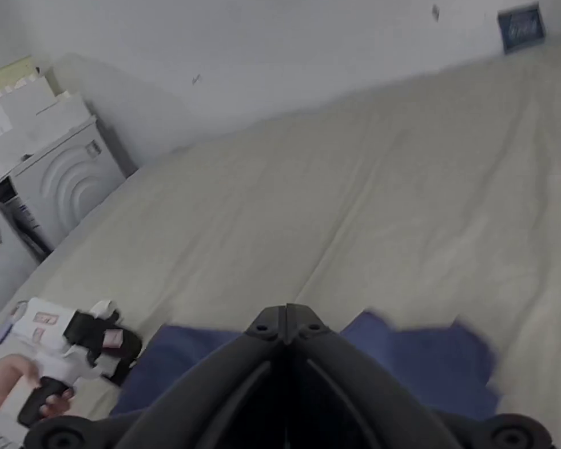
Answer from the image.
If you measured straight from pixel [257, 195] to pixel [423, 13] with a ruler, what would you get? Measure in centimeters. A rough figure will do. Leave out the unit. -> 86
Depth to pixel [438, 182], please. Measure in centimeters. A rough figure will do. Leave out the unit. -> 47
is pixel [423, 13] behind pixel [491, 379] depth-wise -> Yes.
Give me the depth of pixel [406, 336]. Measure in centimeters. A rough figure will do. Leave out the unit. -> 29
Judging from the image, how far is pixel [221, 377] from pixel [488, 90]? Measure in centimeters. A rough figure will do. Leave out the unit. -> 83
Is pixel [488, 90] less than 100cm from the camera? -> Yes.
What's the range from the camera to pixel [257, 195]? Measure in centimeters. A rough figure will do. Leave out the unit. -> 70
